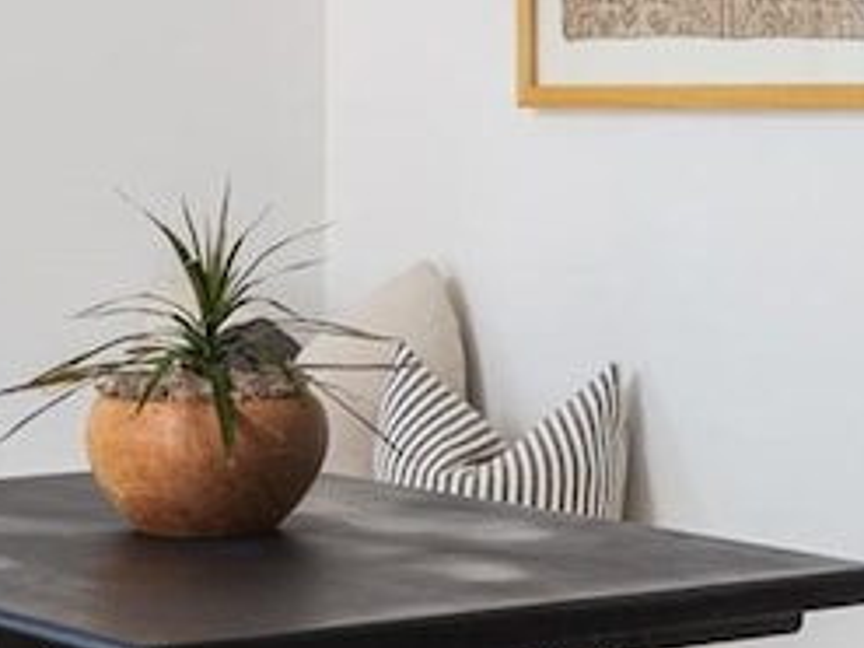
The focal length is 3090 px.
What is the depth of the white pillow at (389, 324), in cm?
453.9
